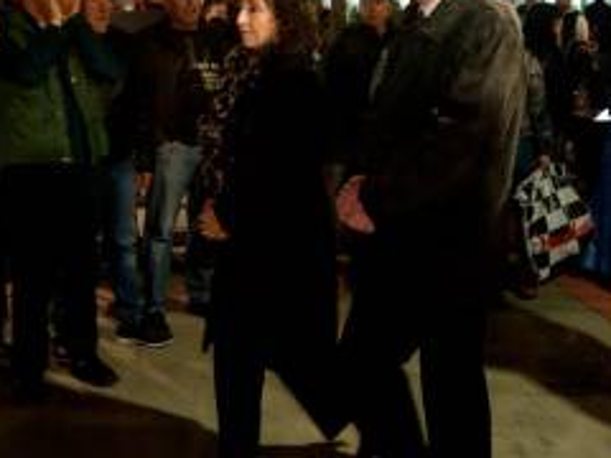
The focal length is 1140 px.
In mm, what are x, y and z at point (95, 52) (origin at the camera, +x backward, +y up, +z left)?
(-5574, 846, 1015)

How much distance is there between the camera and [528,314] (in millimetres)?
7302

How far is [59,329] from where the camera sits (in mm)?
6010

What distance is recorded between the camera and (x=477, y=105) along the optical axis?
11.2ft

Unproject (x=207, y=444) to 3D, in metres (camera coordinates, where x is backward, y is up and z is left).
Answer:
(-4.98, -0.95, 0.43)

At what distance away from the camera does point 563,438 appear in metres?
5.01

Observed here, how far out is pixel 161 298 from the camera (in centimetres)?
679

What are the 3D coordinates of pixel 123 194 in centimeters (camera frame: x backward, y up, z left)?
(-650, 19, 104)

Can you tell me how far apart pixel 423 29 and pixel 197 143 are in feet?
11.3

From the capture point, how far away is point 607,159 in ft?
26.7

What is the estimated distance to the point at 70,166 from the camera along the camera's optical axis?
5543 millimetres

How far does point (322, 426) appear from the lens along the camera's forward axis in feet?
14.5

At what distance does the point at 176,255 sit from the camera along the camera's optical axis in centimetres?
922
